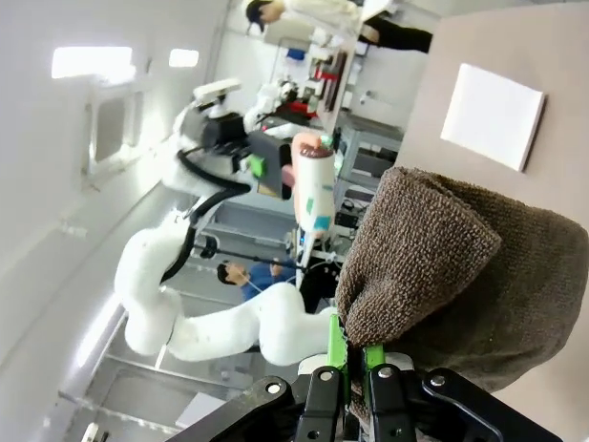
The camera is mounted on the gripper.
Comparing how far the surface at column 398, row 404 and the surface at column 88, row 209 are from the camera, the farther is the surface at column 88, row 209.
Measured from the camera, the surface at column 353, row 295 is 12.4 cm away.
From the camera's viewpoint, the closer of the surface at column 481, row 362 and the surface at column 287, row 398 is the surface at column 287, row 398.
The surface at column 353, row 295 and the surface at column 287, row 398 are 4.6 cm apart.
